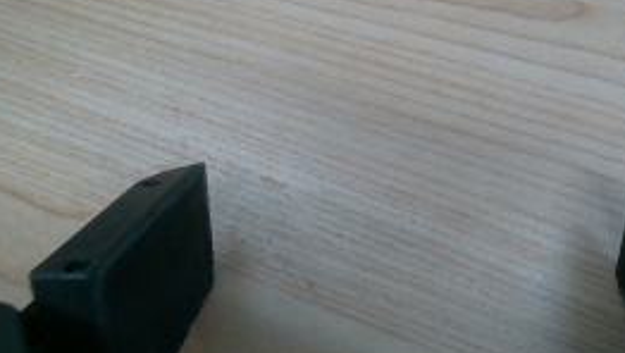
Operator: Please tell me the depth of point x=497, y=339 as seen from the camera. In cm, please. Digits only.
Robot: 9.2
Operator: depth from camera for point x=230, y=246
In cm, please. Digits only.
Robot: 10.6
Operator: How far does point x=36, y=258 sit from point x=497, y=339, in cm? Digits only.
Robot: 9.1
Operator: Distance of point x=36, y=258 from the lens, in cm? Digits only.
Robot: 10.9
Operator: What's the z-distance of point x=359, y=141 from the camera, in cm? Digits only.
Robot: 11.4
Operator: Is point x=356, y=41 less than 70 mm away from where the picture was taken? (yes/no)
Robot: no
